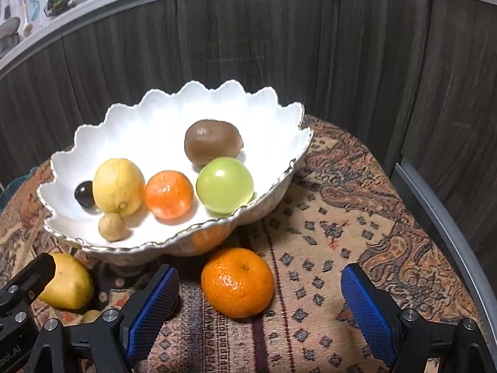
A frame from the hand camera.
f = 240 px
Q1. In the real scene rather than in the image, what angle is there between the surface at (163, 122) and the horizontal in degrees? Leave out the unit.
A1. 46

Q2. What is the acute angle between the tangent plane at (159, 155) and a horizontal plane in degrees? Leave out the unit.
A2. 6

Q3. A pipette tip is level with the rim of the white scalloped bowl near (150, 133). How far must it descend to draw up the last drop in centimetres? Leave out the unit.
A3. 6.1

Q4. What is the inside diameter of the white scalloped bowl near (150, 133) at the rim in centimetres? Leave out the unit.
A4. 27.6

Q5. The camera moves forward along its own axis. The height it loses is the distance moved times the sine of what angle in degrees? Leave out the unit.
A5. 40

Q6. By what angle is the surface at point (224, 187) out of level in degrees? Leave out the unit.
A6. 50

